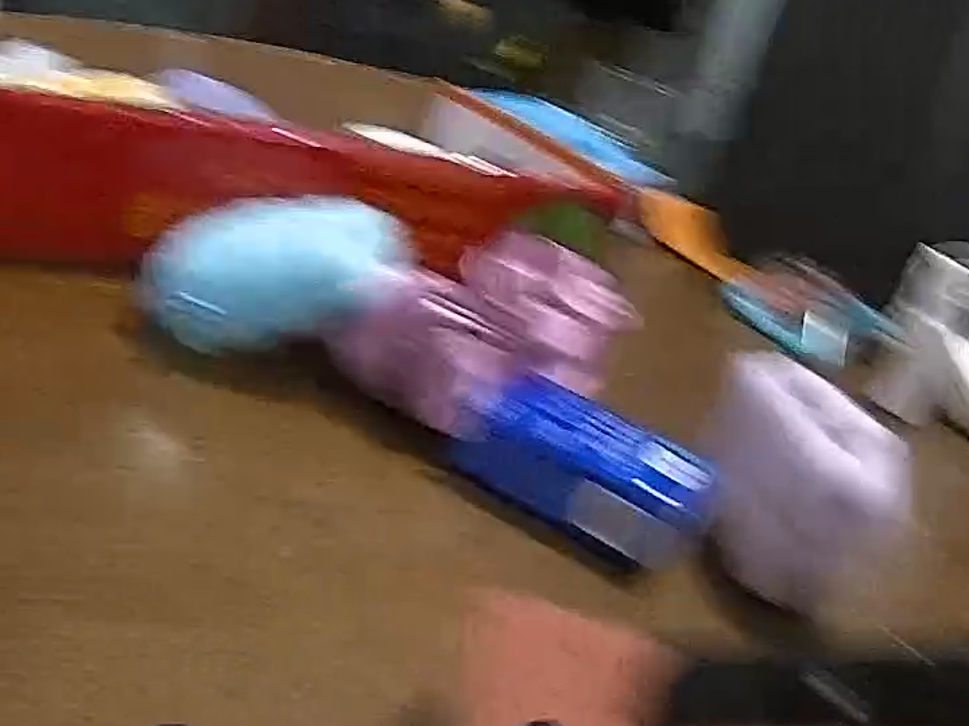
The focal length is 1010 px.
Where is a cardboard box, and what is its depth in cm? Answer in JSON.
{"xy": [30, 175], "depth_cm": 35.2}
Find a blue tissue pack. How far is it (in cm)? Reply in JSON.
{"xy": [592, 473], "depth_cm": 30.0}
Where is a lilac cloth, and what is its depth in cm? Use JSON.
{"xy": [809, 480], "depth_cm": 28.7}
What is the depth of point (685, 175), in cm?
78.9
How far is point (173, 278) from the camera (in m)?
0.339
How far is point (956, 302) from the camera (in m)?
0.493
